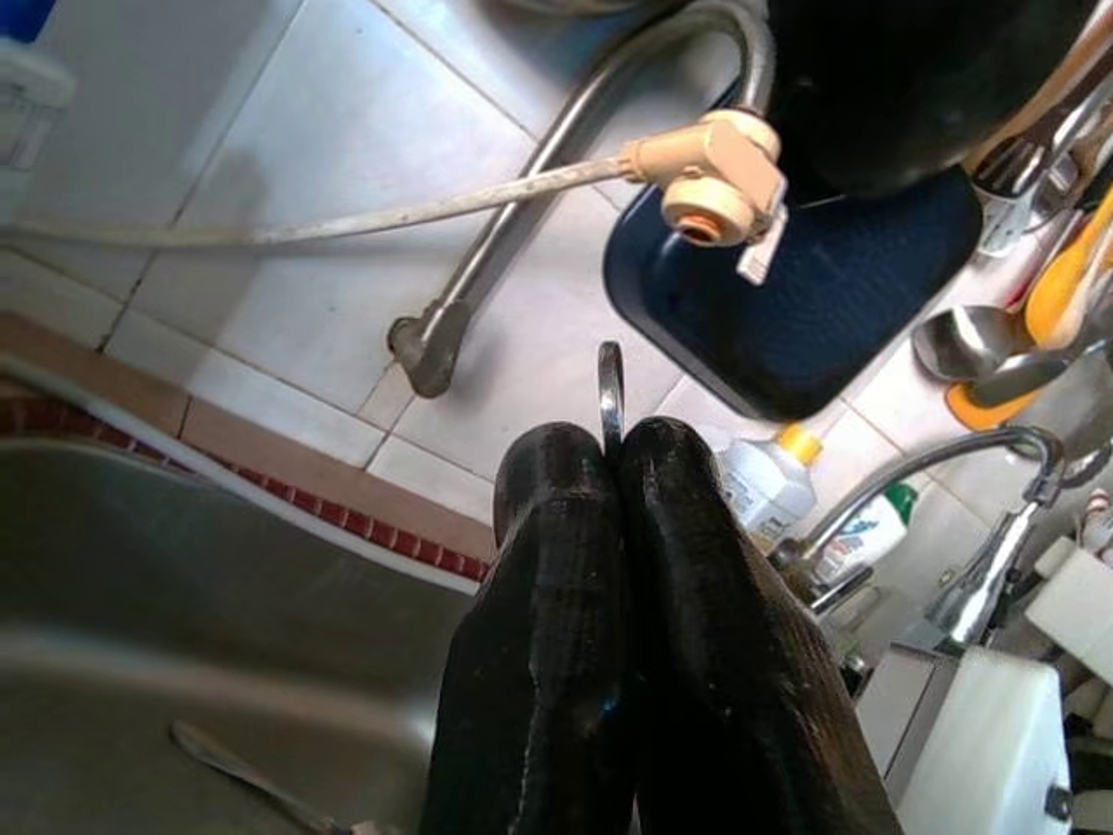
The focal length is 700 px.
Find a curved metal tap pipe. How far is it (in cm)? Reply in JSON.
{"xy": [426, 340], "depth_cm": 44.3}
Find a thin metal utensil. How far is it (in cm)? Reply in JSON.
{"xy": [186, 734], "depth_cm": 43.0}
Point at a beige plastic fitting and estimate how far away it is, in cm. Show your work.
Position in the image: (713, 166)
Endpoints: (689, 126), (734, 245)
Size in the image = √((734 − 689)² + (245 − 126)²) = 127 px
Actual size ≈ 5.8 cm
Distance from the camera = focal length × actual size ÷ size in the image = 700 × 5.8 ÷ 127 = 32.0 cm
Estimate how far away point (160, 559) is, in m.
0.41
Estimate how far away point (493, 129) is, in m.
0.46
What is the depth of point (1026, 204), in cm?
57.3
